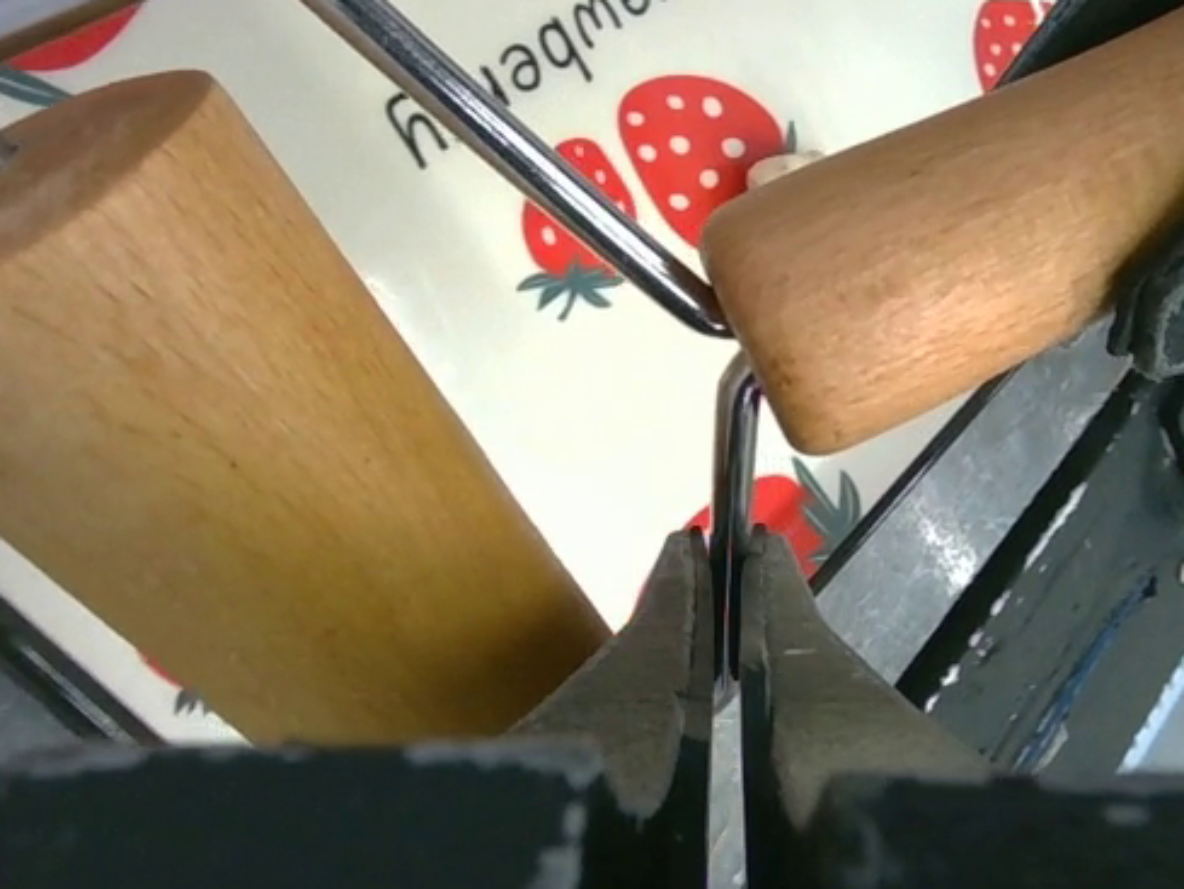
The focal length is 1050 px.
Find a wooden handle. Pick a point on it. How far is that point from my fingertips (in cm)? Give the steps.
Where the fingertips would meet: at (731, 553), depth ≈ 14.9 cm
Wooden handle: at (90, 323), depth ≈ 7.8 cm
Ahead = object depth − fingertip depth = 7.8 − 14.9 = -7.1 cm
Right of the fingertips ≈ -4.7 cm
Down from the fingertips ≈ -2.6 cm
Total distance = √(ahead² + right² + down²) = √((-7.1)² + (-4.7)² + (-2.6)²) = 8.9 cm
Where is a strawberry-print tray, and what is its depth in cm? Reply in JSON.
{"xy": [717, 6], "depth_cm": 28.1}
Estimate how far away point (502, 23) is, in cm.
24.5
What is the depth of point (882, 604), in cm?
34.7
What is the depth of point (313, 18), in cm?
22.0
